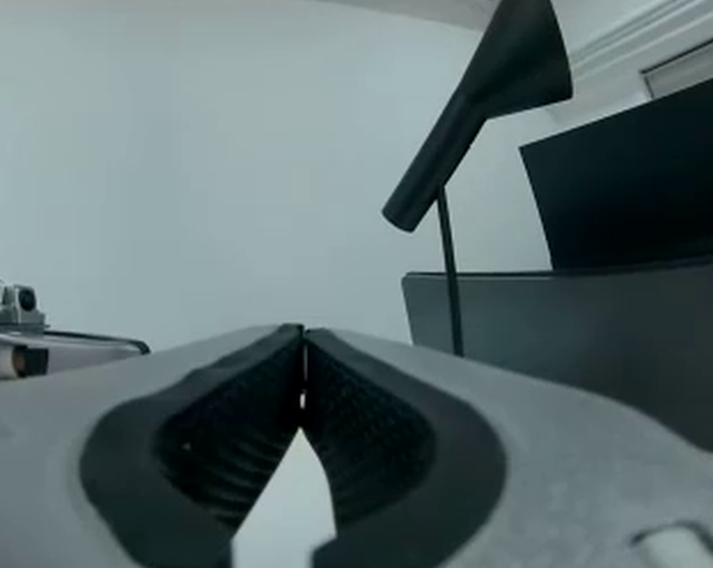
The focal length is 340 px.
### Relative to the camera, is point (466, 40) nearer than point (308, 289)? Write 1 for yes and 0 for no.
0

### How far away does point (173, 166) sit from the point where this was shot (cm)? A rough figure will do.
125

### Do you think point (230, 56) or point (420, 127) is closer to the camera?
point (230, 56)

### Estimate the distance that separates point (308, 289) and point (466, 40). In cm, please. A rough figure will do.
234

